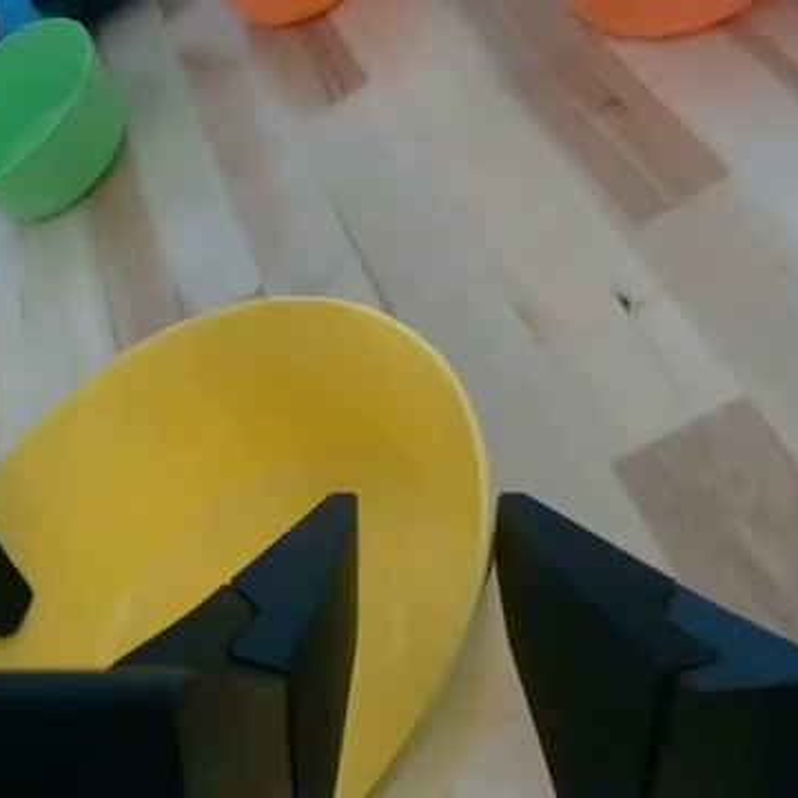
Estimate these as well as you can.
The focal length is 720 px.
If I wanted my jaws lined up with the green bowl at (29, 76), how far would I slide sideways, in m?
0.214 left
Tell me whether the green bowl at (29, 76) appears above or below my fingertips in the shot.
above
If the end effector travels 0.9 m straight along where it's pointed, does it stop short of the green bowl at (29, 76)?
no
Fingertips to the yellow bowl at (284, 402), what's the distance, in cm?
5.8
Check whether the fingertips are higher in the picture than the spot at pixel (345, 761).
yes
